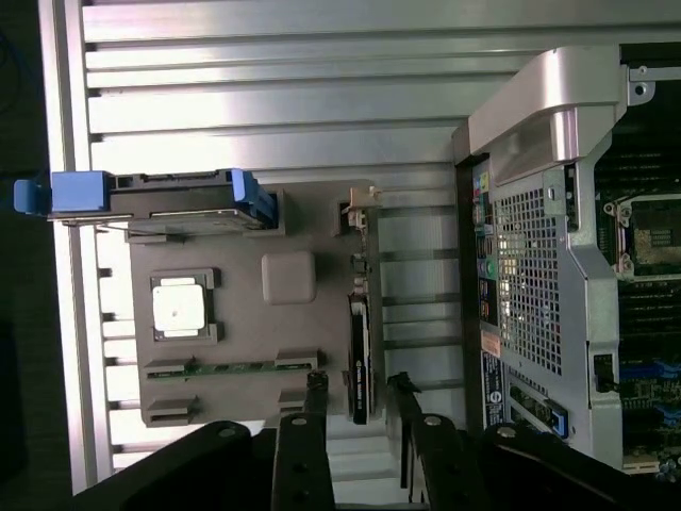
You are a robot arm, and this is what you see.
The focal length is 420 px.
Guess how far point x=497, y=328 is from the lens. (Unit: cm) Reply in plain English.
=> The distance from the camera to point x=497, y=328 is 33.0 cm.
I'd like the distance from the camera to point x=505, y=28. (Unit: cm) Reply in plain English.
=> The camera sees point x=505, y=28 at a depth of 37.8 cm.
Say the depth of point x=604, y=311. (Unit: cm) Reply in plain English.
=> Point x=604, y=311 lies at roughly 21.3 cm from the camera.
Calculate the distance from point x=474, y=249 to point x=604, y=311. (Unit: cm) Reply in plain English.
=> In the real scene, point x=474, y=249 and point x=604, y=311 are separated by 15.5 cm, point to point.
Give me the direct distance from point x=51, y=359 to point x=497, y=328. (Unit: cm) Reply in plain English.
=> The distance separating point x=51, y=359 and point x=497, y=328 is roughly 140.7 cm.
